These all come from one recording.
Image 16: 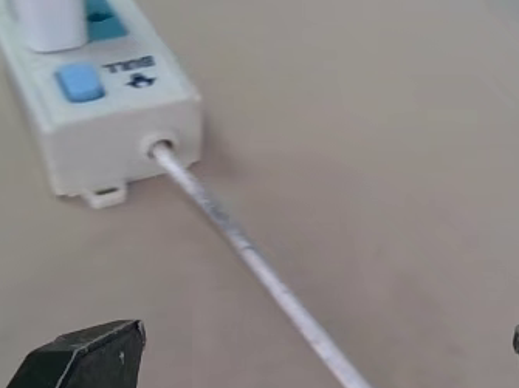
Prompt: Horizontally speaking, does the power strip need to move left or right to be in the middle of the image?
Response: Right

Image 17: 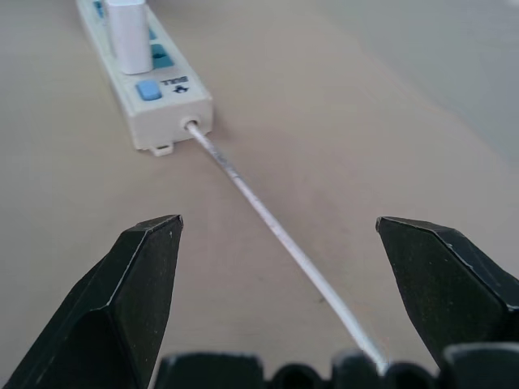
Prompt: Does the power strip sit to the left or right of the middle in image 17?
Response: Left

